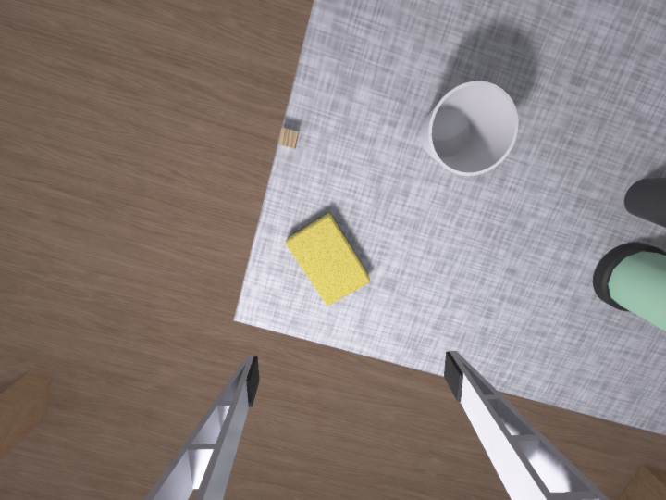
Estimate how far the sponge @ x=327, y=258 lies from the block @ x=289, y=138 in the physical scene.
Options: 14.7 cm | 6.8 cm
14.7 cm
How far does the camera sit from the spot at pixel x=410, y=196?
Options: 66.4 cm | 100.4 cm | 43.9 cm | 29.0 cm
43.9 cm
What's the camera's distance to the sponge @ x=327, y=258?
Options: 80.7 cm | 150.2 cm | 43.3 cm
43.3 cm
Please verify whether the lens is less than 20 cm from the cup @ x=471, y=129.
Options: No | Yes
No
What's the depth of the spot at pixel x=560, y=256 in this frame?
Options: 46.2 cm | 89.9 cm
46.2 cm
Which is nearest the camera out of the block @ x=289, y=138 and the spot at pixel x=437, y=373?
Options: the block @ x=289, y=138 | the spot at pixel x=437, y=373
the block @ x=289, y=138
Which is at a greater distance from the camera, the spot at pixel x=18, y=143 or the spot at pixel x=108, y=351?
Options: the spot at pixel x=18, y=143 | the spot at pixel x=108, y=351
the spot at pixel x=108, y=351
